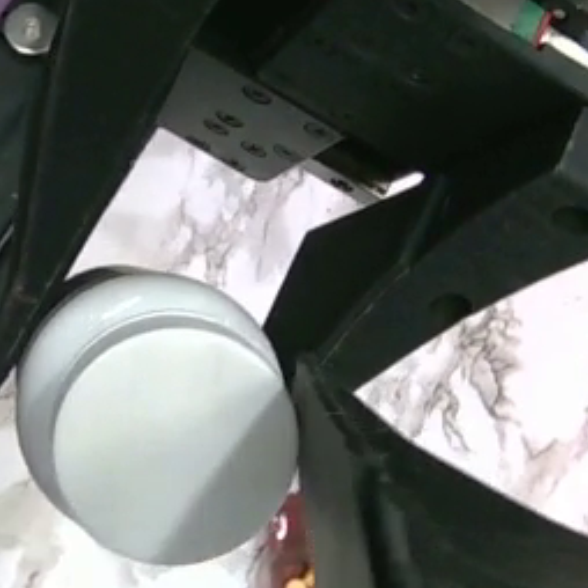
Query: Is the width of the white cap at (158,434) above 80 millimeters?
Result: no
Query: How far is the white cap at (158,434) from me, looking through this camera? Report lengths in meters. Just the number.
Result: 0.140
